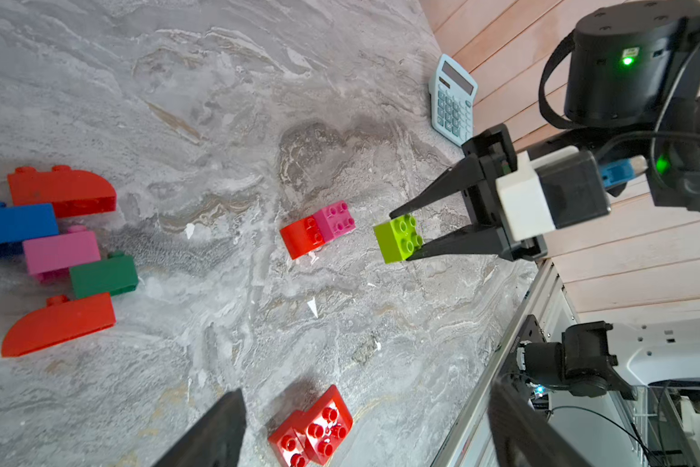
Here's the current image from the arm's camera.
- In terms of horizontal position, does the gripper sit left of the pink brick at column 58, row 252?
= Nope.
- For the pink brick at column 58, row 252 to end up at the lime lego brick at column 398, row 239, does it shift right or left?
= right
